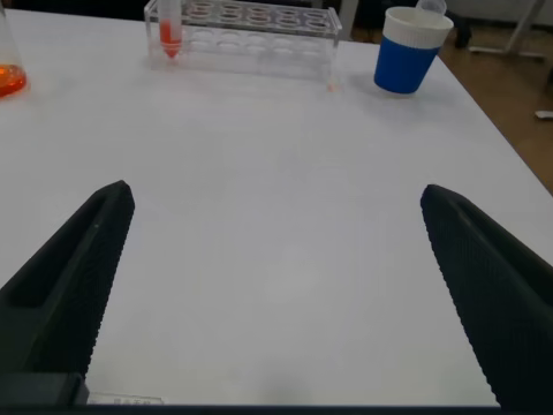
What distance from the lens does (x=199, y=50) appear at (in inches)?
18.93

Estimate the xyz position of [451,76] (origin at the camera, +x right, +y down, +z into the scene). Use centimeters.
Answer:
(25.6, -19.3, 57.0)

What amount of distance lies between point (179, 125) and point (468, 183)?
0.30 meters

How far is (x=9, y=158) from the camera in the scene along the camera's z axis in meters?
0.32

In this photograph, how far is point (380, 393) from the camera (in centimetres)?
22.1

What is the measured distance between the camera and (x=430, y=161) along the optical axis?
15.85 inches

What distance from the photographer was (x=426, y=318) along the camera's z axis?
26.3cm

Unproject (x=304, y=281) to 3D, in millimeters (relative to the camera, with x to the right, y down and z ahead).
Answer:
(20, 53, 271)

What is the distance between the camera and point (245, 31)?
1.558 feet

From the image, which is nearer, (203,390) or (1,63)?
(203,390)

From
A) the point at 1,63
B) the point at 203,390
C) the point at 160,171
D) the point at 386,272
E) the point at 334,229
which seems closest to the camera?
the point at 203,390

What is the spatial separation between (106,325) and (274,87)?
36.1 cm

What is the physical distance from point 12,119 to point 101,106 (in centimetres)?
9.0

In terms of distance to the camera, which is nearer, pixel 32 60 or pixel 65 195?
pixel 65 195

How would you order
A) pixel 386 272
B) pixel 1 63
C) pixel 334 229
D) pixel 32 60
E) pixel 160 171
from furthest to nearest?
pixel 32 60
pixel 1 63
pixel 160 171
pixel 334 229
pixel 386 272

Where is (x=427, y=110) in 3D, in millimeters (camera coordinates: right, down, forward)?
(190, -123, 487)

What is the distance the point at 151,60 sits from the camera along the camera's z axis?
0.50 meters

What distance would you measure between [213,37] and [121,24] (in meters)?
0.20

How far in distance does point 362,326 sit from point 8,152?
342 mm

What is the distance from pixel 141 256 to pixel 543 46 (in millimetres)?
3798

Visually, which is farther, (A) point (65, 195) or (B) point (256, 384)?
(A) point (65, 195)

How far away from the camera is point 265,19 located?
47.5 cm

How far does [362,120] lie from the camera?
447 mm
